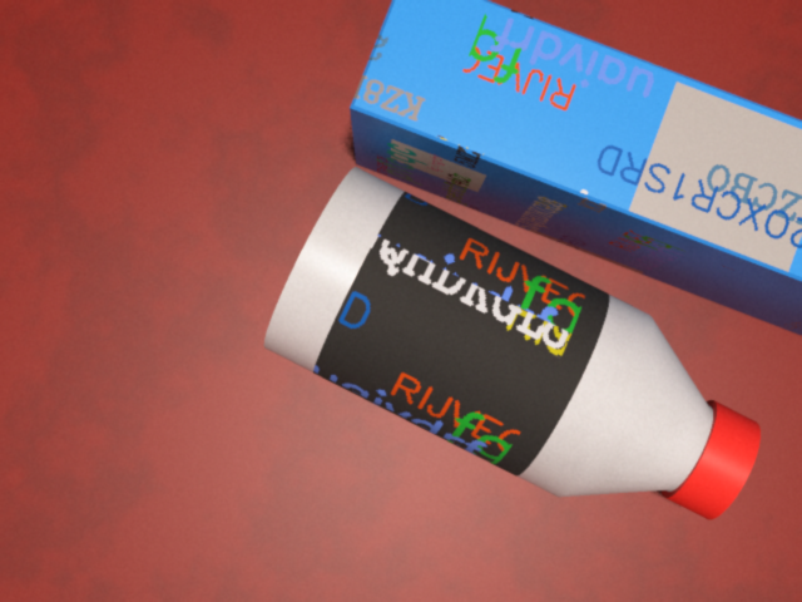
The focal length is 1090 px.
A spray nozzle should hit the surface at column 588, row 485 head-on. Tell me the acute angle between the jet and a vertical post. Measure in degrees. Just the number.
63
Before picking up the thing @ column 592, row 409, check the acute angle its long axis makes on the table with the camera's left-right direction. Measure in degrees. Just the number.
27
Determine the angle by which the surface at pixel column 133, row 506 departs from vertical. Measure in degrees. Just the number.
90
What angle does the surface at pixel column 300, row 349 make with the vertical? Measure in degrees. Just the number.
31
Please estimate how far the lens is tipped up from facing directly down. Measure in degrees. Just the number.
4
